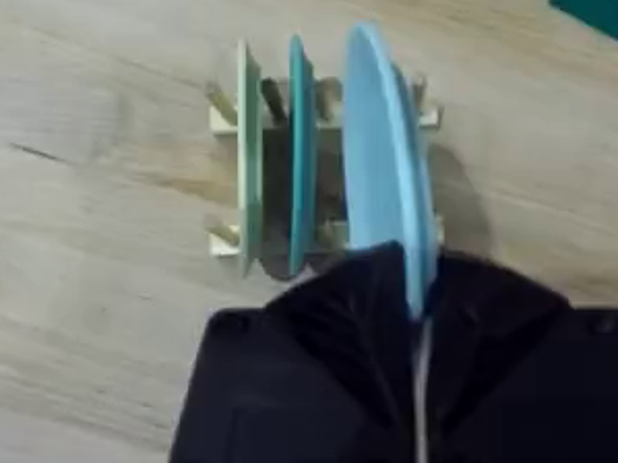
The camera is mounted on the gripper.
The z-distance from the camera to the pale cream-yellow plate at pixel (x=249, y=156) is 0.316 meters.
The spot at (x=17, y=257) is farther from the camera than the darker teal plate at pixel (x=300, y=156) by 0.127 meters.
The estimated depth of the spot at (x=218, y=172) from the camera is 0.436 meters.
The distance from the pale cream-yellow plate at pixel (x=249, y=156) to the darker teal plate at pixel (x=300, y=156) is 0.021 meters.
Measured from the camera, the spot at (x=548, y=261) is 0.412 meters away.
